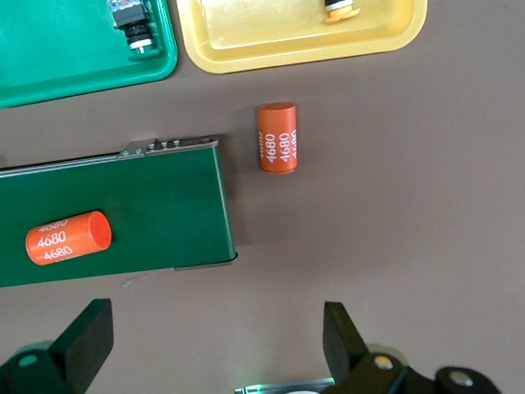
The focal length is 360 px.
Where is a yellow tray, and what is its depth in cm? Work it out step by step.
Pixel: (252, 10)
Edges: (180, 13), (425, 13)
Size in pixels = 425 - 180 = 245 px
Real size: about 26.4 cm
Distance = focal length * real size / size in pixels = 360 * 26.4 / 245 = 38.8 cm
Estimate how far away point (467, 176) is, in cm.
48.5
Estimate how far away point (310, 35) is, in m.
0.42
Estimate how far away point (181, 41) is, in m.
0.42
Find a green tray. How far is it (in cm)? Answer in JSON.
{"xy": [161, 197], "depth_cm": 42.4}
